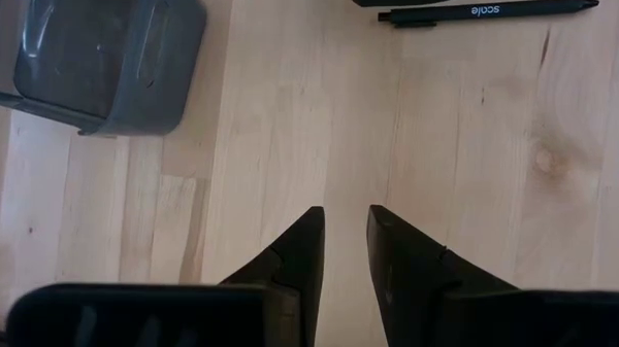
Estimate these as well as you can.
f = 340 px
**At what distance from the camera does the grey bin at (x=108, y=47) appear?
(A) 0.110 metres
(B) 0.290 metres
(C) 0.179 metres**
B

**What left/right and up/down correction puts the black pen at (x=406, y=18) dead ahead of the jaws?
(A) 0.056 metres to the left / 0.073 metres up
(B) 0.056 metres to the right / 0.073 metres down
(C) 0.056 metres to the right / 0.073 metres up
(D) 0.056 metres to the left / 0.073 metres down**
C

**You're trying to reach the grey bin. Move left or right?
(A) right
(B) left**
B

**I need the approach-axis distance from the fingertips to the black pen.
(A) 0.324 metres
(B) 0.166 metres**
B

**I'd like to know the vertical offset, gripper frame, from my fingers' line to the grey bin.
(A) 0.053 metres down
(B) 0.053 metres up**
B

